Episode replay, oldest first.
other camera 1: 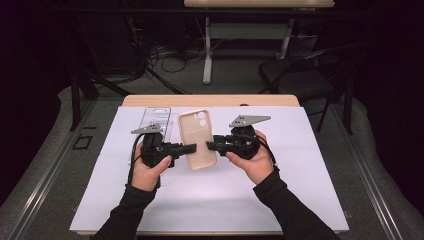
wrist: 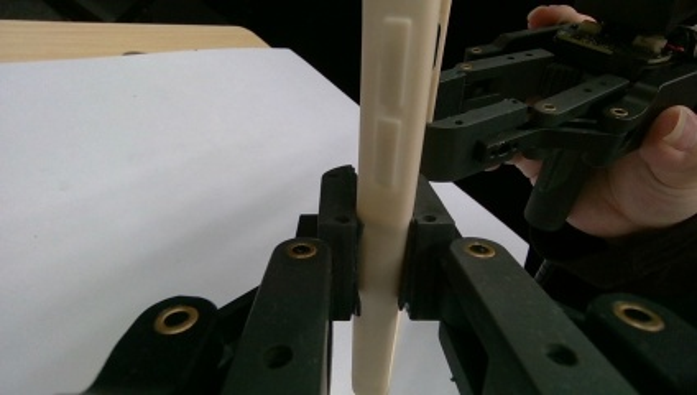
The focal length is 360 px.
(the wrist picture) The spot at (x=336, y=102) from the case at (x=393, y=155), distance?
48.7 centimetres

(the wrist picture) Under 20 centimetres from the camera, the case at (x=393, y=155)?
yes

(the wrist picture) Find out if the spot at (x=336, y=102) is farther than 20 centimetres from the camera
yes

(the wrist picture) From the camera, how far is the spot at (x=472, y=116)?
13.0 centimetres

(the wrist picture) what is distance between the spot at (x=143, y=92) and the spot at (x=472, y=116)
34.3 centimetres

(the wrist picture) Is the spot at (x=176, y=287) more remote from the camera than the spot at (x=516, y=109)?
yes

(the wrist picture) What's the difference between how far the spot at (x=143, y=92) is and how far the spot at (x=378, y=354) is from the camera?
24.7 centimetres

